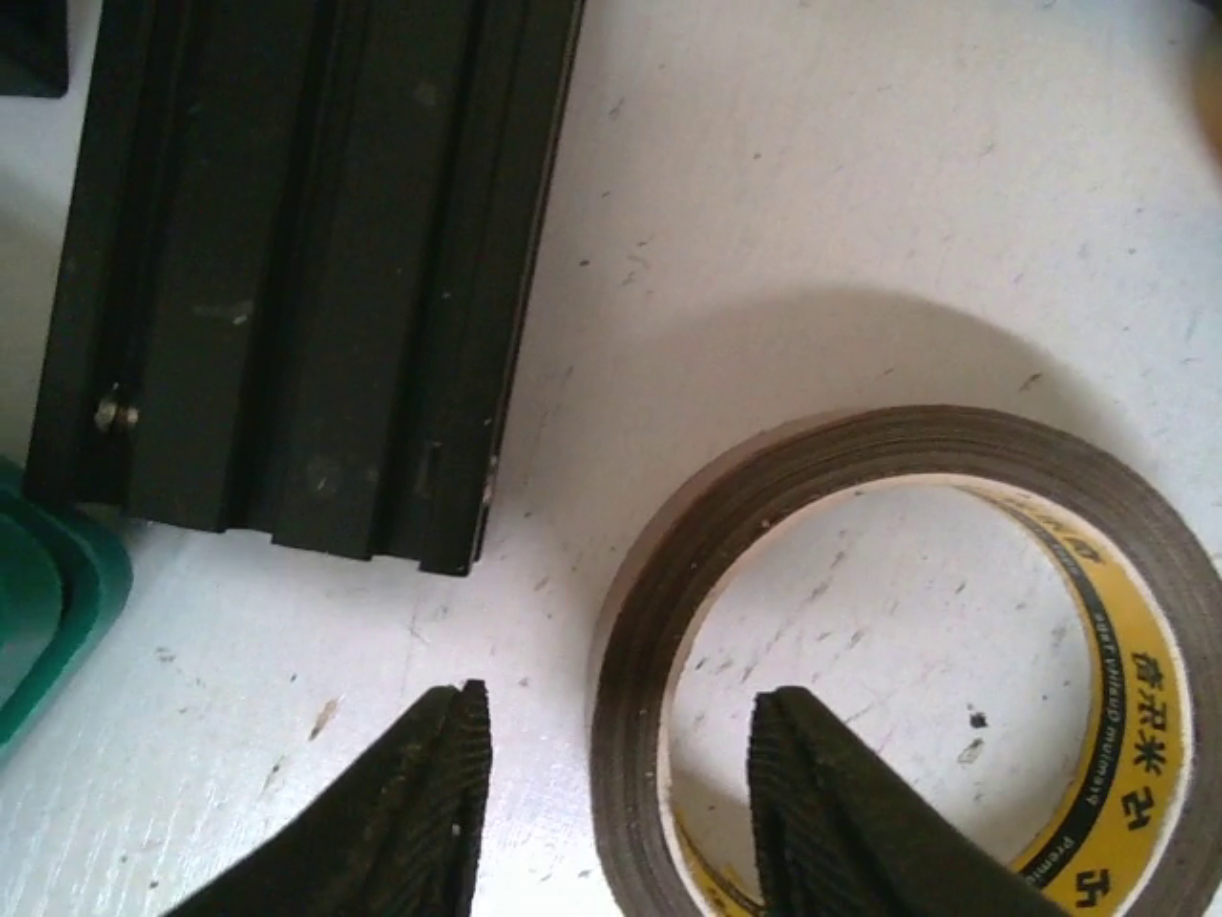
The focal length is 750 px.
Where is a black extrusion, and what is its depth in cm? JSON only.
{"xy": [308, 268], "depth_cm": 10.2}
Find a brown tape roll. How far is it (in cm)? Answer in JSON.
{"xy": [898, 652], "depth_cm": 12.8}
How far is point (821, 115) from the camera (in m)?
0.122
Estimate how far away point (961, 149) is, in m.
0.124
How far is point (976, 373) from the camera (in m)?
0.126
